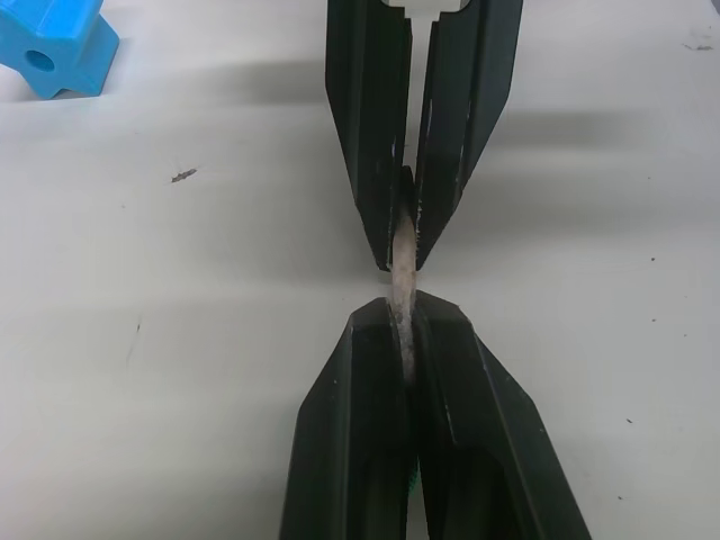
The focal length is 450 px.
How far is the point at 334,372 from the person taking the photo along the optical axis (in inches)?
2.82

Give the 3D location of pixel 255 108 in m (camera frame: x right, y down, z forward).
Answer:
(-0.033, -0.049, 0.138)

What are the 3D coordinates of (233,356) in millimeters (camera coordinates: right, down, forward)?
(-29, 20, 100)

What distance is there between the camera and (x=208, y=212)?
12.1cm

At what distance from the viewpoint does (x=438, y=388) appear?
0.211ft

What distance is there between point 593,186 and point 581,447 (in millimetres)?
64

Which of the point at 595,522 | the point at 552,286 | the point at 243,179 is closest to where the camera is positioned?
the point at 595,522

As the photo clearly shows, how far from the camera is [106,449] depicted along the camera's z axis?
0.094 m

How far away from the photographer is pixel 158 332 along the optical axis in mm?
106

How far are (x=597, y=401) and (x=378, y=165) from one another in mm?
64

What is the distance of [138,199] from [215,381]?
62mm

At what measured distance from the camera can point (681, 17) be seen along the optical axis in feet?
0.461

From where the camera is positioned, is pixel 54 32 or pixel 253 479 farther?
pixel 54 32

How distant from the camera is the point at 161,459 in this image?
3.60 inches

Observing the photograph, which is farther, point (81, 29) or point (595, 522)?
point (81, 29)

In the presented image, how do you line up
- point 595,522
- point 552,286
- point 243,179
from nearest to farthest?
point 595,522
point 552,286
point 243,179

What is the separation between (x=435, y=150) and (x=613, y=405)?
2.43 inches

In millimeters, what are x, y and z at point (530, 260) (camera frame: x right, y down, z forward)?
(40, -2, 104)

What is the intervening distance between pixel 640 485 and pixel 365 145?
82 mm

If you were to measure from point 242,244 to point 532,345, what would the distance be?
0.241ft

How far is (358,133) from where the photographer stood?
84 millimetres

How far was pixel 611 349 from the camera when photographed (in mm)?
94

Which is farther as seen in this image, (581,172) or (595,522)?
(581,172)
